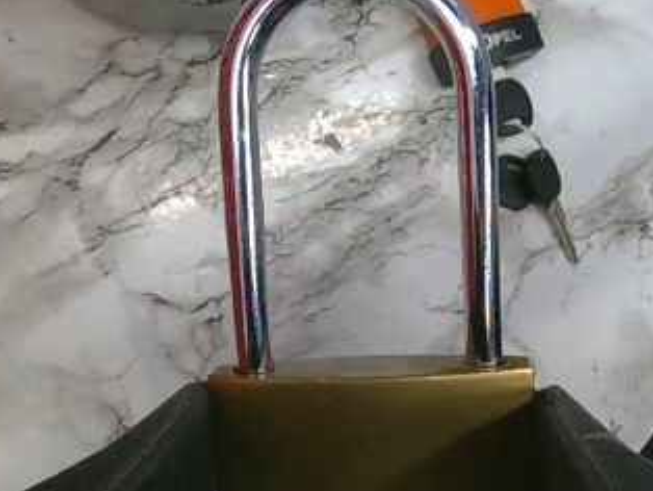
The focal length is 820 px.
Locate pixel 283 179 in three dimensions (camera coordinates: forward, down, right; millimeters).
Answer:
(320, -25, -16)

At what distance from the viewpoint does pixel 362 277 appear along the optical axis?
32.7 cm

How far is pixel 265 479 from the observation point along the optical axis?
14.0 centimetres

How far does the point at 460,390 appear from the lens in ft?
0.441

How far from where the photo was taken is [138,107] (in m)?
0.305

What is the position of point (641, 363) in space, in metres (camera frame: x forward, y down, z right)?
(0.368, 0.055, 0.148)

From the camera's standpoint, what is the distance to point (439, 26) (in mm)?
142

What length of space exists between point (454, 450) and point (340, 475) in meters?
0.020

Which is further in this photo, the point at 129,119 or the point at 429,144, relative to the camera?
the point at 429,144

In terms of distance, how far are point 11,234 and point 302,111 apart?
115 millimetres

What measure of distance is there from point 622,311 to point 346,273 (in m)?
0.138

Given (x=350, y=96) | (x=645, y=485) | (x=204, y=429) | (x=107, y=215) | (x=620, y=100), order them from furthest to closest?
(x=620, y=100)
(x=350, y=96)
(x=107, y=215)
(x=204, y=429)
(x=645, y=485)

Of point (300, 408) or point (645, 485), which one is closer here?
point (645, 485)

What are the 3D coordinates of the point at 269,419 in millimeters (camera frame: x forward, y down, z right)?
(138, 29, -9)

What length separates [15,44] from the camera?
293 mm

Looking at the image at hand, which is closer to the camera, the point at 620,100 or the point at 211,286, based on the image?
the point at 211,286

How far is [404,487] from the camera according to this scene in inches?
5.38

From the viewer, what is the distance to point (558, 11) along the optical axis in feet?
1.213

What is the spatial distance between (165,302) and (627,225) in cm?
21.3

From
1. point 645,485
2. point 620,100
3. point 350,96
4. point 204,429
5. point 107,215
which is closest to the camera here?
point 645,485

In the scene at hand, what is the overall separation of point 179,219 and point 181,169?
18 millimetres

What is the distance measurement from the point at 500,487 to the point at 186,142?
0.677 ft

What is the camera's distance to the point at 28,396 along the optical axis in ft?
0.930
